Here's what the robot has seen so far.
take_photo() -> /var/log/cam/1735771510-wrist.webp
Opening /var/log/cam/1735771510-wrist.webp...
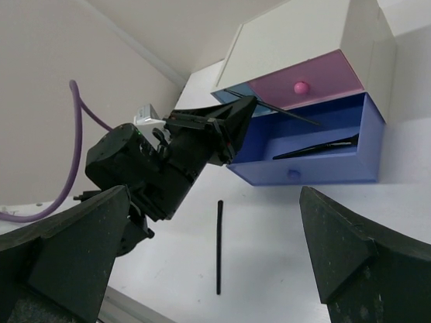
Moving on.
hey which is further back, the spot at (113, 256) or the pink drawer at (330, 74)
pink drawer at (330, 74)
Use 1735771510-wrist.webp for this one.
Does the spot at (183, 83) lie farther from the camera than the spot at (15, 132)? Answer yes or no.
Yes
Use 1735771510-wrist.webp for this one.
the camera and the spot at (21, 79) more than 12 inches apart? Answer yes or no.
Yes
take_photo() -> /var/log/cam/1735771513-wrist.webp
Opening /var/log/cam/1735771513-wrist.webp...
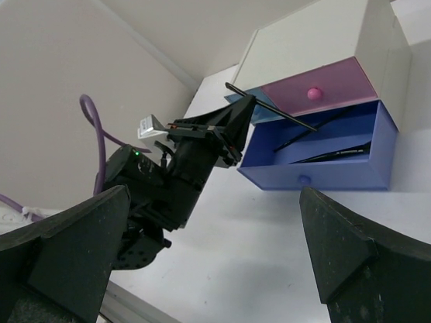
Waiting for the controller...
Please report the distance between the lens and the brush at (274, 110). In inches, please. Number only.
18.3
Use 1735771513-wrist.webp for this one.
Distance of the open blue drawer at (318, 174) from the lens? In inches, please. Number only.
16.9
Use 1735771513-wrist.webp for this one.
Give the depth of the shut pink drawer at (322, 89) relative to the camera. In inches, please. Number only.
16.1
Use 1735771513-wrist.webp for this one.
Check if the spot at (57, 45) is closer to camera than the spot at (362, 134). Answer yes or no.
No
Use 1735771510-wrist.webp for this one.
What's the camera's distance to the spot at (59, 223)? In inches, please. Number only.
3.8
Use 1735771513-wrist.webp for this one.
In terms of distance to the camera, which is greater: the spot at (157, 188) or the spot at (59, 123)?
spot at (59, 123)
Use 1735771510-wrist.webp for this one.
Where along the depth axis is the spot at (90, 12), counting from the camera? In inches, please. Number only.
35.2
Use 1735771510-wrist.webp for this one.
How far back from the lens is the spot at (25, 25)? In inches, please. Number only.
30.8
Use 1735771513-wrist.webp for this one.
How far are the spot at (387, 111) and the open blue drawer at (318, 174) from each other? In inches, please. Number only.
4.9
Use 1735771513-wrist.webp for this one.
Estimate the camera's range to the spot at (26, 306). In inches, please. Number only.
3.0
